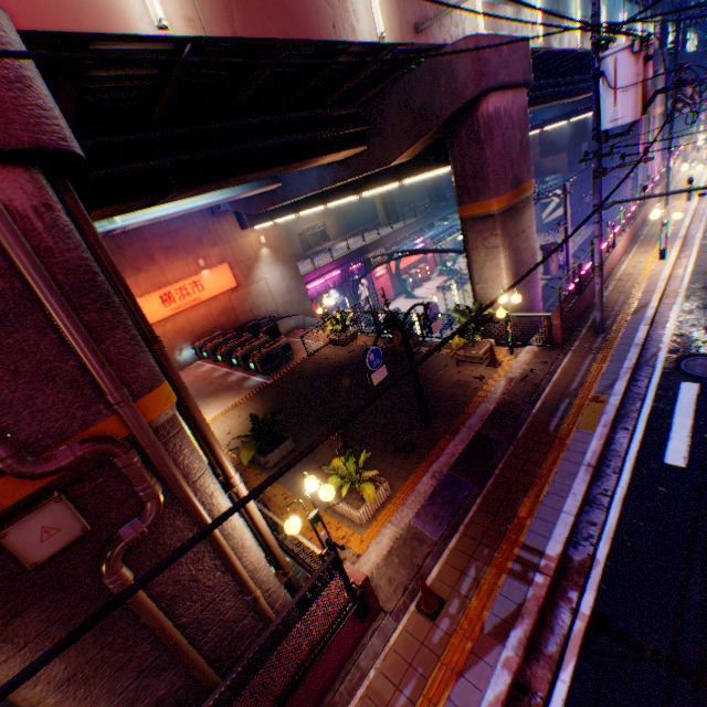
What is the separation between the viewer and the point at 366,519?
7.75m

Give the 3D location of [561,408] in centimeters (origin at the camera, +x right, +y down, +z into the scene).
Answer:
(554, 146, 941)

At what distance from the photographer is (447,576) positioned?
6488mm

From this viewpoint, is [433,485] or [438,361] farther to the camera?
[438,361]

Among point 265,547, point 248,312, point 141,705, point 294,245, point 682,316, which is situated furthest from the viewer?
point 294,245

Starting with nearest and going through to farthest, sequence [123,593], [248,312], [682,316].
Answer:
[123,593] < [682,316] < [248,312]

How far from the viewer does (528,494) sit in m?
7.46

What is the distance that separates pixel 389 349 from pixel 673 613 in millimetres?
11010

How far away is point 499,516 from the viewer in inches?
284

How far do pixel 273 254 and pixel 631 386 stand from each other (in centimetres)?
2180

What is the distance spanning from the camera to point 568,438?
8.47 metres

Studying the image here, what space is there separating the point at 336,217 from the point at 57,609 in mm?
62400

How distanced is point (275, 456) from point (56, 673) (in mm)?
6395

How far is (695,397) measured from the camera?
8.70 metres

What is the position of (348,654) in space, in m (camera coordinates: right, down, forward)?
(-0.08, 4.90, 5.75)

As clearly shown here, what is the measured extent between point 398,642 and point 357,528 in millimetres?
2246

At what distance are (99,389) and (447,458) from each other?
287 inches

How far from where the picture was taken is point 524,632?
17.8ft

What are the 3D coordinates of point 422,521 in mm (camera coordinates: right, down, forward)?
(1451, 3541, 7430)

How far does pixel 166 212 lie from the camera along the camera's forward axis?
13188 mm

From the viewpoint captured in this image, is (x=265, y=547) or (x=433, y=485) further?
(x=433, y=485)

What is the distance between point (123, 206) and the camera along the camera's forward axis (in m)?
7.95
